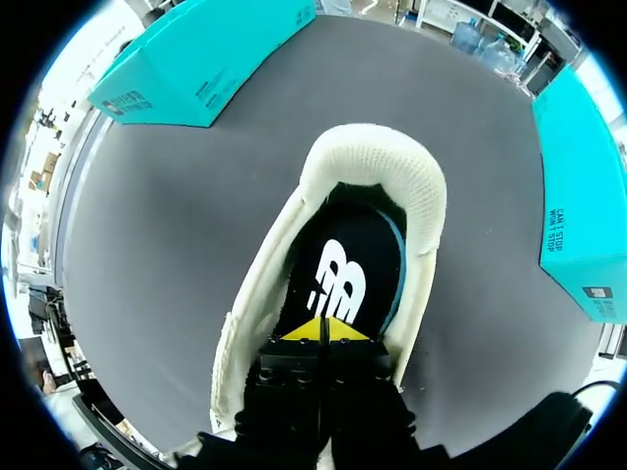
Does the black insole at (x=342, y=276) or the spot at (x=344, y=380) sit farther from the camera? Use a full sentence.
Comparing the black insole at (x=342, y=276) with the spot at (x=344, y=380), the object at greater depth is the black insole at (x=342, y=276).
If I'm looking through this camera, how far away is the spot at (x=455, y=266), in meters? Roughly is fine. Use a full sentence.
The spot at (x=455, y=266) lies at roughly 0.14 meters from the camera.
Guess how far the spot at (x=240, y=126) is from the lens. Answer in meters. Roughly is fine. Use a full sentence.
Relative to the camera, the spot at (x=240, y=126) sits at a depth of 0.19 meters.
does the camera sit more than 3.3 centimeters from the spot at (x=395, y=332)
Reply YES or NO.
YES
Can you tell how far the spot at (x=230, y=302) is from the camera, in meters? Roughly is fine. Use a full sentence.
The estimated depth of the spot at (x=230, y=302) from the camera is 0.17 meters.
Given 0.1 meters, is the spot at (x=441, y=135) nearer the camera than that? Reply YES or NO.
NO
